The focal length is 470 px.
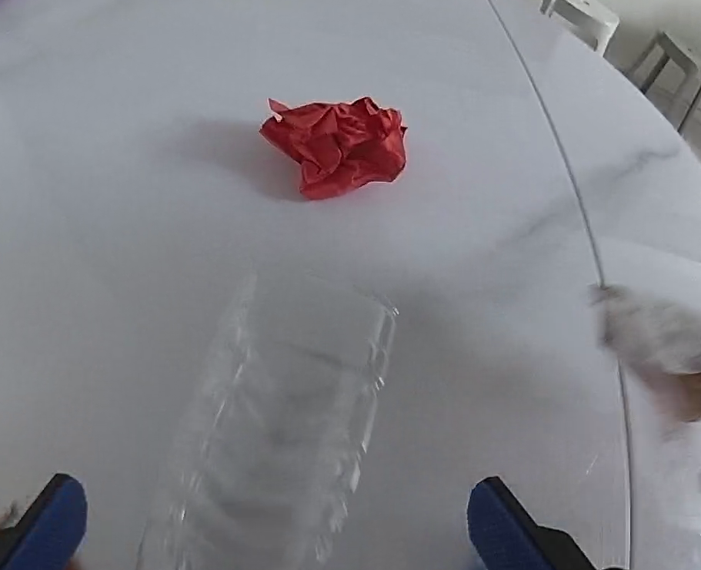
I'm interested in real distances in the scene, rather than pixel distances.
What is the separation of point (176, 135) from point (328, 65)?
122 millimetres

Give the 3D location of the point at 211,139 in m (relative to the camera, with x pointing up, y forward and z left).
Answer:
(0.087, 0.260, 0.078)

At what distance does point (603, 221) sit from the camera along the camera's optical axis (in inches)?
11.05

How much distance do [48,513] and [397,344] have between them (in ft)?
0.528

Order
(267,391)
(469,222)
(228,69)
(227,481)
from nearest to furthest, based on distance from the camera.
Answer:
(227,481) < (267,391) < (469,222) < (228,69)

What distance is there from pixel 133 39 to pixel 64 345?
258 millimetres

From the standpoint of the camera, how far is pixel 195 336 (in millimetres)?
200

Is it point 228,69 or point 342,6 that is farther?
point 342,6

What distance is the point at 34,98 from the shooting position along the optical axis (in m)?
0.270

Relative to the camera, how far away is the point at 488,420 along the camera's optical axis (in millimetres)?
202

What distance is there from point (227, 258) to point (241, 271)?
10 mm

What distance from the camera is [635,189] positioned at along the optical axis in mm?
307

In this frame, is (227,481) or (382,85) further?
(382,85)

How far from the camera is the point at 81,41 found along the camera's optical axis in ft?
1.009

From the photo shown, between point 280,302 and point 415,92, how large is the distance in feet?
0.614

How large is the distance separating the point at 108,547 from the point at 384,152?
219mm

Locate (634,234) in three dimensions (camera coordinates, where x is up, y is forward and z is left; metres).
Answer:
(0.041, 0.282, -0.195)

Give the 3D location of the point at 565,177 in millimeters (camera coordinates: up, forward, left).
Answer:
(76, 293, -146)

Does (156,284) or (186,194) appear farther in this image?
(186,194)

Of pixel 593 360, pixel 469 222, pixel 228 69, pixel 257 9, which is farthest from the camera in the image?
pixel 257 9

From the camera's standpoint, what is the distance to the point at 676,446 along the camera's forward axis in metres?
0.212

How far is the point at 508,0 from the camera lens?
0.438 metres

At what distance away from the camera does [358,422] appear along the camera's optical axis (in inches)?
7.58
